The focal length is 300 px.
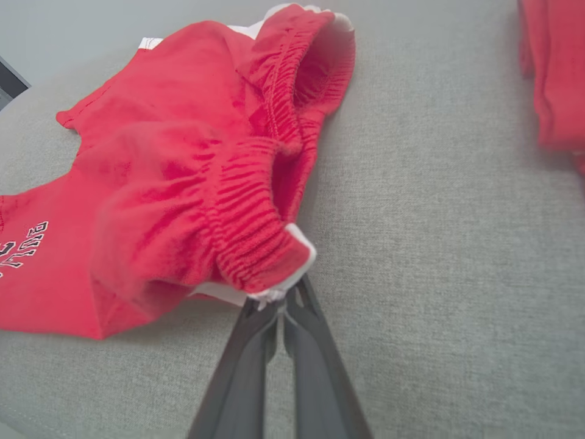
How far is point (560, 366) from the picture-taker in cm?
10.6

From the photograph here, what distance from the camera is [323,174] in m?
0.171

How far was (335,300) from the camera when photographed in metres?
0.138

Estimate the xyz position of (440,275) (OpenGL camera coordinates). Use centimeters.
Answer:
(6.2, -2.4, -12.9)

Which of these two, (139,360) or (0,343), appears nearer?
(139,360)

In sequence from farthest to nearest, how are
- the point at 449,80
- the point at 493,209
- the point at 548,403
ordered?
1. the point at 449,80
2. the point at 493,209
3. the point at 548,403

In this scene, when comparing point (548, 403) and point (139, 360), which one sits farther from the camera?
point (139, 360)

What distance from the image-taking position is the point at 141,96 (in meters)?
0.219

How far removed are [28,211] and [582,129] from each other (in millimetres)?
334

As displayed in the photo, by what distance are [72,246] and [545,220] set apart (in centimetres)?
24.0

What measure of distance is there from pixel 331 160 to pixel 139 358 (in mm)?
149

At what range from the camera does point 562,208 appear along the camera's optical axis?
12.7 centimetres

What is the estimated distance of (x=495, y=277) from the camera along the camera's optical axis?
123 mm

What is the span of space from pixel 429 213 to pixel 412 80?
91 mm

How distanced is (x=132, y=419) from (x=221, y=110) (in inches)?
7.13

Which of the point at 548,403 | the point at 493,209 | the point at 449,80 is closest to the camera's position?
the point at 548,403

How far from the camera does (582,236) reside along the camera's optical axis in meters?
0.121

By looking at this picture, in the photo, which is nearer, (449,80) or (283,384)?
(283,384)

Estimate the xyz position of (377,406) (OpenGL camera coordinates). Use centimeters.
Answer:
(3.3, -7.2, -11.7)

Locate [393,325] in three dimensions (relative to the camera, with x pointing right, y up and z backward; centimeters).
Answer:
(4.2, -4.4, -12.7)

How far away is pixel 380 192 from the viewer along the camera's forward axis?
15.4cm

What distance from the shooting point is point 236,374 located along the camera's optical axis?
0.203 feet

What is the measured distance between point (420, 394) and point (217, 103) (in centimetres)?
19.2
